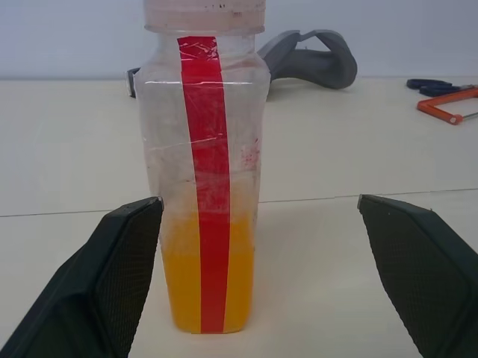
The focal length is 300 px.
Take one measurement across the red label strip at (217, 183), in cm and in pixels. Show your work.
Real size ≈ 1.2 cm
Edge pixels: (196, 185), (229, 182)
Size in pixels = √((229 - 196)² + (185 - 182)²) = 33 px
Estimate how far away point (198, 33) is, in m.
0.092
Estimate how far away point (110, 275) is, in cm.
6.3
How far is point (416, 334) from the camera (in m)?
0.073
